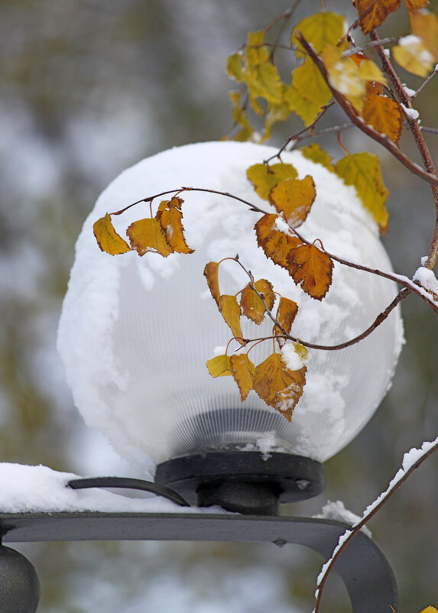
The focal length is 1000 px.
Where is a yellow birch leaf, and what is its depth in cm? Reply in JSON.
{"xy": [366, 183], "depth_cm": 82.7}
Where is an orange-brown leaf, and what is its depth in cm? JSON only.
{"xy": [279, 384], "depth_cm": 66.6}
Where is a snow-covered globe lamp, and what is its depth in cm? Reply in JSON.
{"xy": [183, 329], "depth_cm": 74.8}
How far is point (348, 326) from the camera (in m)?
0.763
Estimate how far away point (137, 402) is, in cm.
77.8
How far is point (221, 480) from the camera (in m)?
0.780
